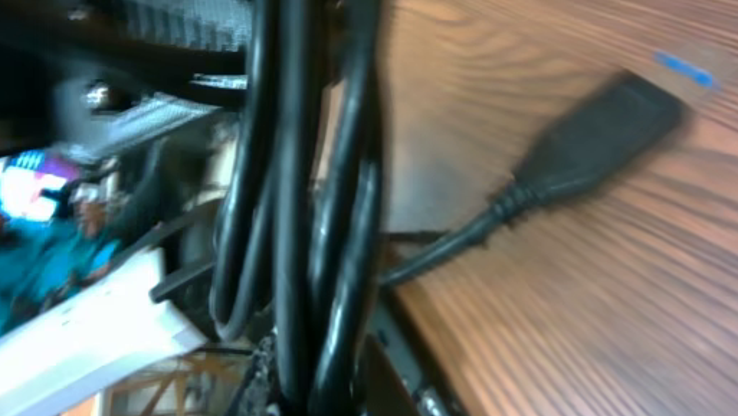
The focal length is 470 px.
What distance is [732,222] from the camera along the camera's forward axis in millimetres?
209

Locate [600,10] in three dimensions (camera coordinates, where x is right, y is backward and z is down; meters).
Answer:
(0.138, -0.280, -0.118)

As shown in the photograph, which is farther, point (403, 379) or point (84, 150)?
point (403, 379)

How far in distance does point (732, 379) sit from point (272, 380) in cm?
20.9

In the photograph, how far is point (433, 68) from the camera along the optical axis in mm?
398

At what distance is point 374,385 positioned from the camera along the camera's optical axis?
71mm

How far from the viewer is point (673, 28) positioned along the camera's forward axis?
0.24m

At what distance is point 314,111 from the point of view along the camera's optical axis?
71 millimetres

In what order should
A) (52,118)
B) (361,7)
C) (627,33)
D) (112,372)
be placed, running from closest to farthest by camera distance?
(361,7)
(52,118)
(627,33)
(112,372)

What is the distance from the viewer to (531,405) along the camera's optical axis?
264mm

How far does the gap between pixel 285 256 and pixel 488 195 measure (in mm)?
266

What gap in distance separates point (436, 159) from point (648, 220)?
0.543ft

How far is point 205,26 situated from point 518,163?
23.2 centimetres

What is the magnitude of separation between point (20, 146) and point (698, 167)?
10.74 inches

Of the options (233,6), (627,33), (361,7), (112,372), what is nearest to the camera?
(361,7)

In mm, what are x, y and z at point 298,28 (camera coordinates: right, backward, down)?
(-11, -71, -28)

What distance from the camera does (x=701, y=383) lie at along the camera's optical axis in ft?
0.68

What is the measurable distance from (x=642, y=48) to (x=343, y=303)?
0.846 feet

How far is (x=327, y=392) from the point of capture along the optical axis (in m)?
0.07

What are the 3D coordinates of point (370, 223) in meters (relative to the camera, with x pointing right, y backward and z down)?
(0.000, -0.073, 0.002)

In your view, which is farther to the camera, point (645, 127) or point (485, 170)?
point (485, 170)

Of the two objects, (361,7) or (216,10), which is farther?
(216,10)

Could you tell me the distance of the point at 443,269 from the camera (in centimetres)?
33.9
